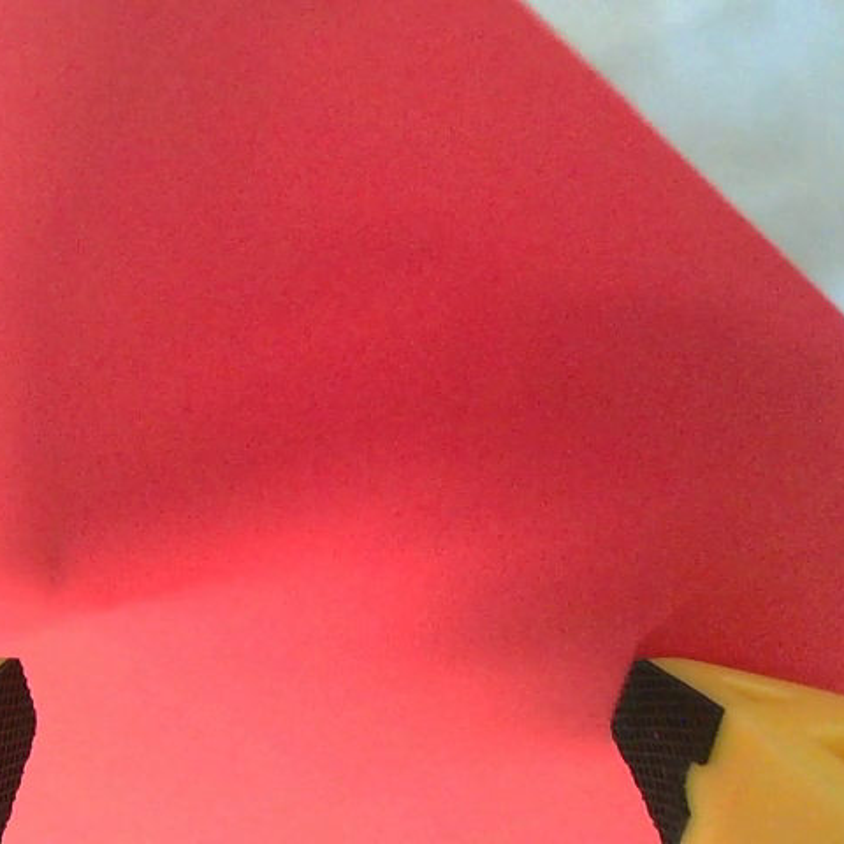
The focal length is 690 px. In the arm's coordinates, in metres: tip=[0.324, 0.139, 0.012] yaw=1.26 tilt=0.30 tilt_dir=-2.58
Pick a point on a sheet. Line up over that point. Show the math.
Sheet: at (329, 352)
Going straight down, the gripper lands at: (344, 660)
Offset right in the picture ≈ -0.003 m
Offset up in the picture ≈ 0.044 m
Picture right, in the arm's axes = (cos(yaw), sin(yaw)) = (cos(1.26), sin(1.26)) = (0.306, 0.952)
Picture up, in the arm's axes = (-sin(yaw), cos(yaw)) = (-0.952, 0.306)
Move = offset right · picture right + offset up · picture up = -0.003 · (0.306, 0.952) + 0.044 · (-0.952, 0.306) = (-0.043, 0.011) m
New position = tip + move = (0.324, 0.139) + (-0.043, 0.011) = (0.281, 0.150) m
Length of the move = √((-0.043)² + 0.011²) = 0.044 m
Lined up before the move (within 0.02 m)? 0.044 ≥ 0.02, so no
